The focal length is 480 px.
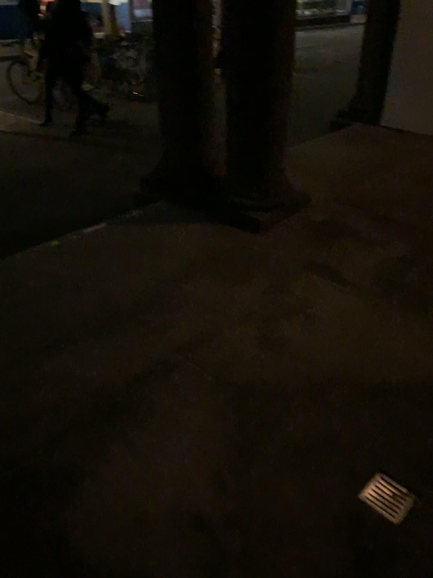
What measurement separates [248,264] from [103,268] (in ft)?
2.78

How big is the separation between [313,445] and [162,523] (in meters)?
0.59

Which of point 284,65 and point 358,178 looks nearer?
point 284,65

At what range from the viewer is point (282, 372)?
2031 millimetres

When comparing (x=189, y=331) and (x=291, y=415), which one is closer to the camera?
(x=291, y=415)

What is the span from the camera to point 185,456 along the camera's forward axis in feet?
5.49

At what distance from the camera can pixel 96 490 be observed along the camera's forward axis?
1564 mm

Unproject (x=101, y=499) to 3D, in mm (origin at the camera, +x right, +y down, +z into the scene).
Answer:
(-367, 695, 1535)

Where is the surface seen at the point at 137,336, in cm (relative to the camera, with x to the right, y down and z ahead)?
(-37, 25, 224)

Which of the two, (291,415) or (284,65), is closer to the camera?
(291,415)

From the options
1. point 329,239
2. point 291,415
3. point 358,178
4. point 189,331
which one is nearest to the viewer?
point 291,415

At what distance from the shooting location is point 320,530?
1.45 m

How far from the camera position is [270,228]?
10.5 ft

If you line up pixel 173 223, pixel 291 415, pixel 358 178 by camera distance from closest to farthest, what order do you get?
pixel 291 415, pixel 173 223, pixel 358 178

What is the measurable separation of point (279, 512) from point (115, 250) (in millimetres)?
1934

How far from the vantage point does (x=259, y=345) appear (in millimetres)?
2180

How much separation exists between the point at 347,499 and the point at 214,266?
155cm

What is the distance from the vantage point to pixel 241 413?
1842mm

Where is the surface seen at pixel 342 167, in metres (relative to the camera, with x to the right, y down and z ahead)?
(1.13, -1.03, 4.24)

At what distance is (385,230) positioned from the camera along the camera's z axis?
319cm

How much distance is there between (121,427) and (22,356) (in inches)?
25.6

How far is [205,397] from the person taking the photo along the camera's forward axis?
1916 mm

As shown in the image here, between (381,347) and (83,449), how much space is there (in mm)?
1338
